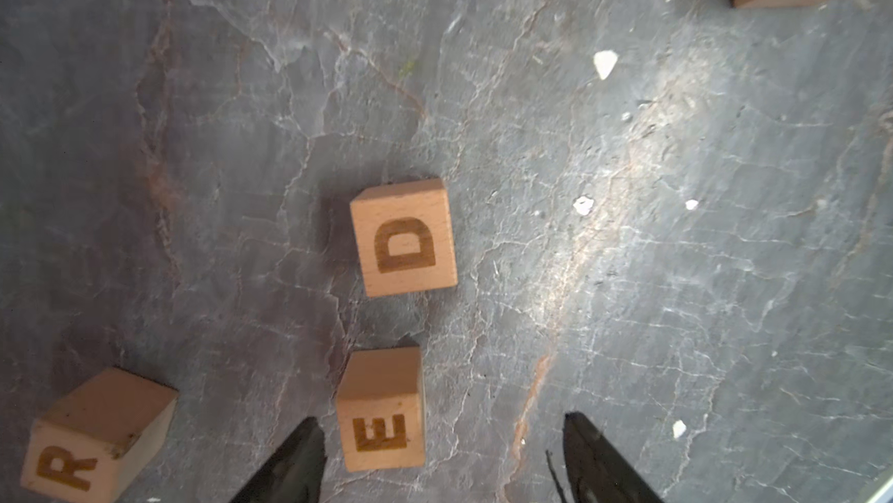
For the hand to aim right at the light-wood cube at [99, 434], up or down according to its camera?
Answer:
To face the light-wood cube at [99, 434] head-on, the arm should shift in its camera frame down.
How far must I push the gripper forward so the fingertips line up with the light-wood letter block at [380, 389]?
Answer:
The gripper's remaining advance to be level with the light-wood letter block at [380, 389] is 2.7 cm.
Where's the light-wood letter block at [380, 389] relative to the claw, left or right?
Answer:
From the hand's current position, the light-wood letter block at [380, 389] is to the left.
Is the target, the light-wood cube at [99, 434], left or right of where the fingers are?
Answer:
To grasp the light-wood cube at [99, 434], the jaws have to slide left.
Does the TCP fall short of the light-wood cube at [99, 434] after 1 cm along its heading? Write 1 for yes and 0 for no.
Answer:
1
